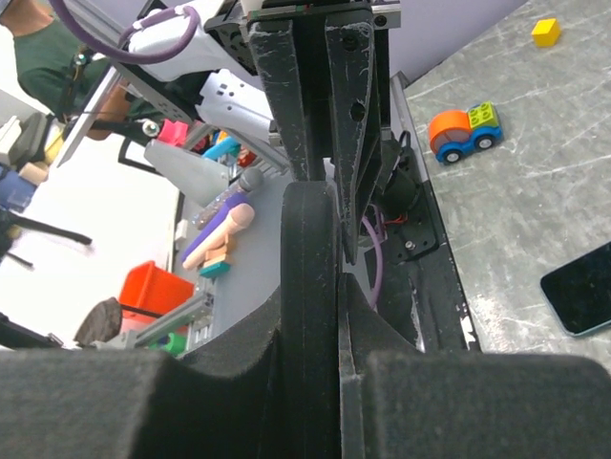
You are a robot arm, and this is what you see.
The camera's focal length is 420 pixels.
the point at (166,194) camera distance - 3.19 meters
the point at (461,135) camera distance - 0.55 meters
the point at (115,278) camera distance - 2.62 meters
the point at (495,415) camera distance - 0.03 meters
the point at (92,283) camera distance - 2.52 meters
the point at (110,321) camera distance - 1.60 meters
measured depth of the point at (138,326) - 1.94 meters
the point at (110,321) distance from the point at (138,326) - 0.35 meters
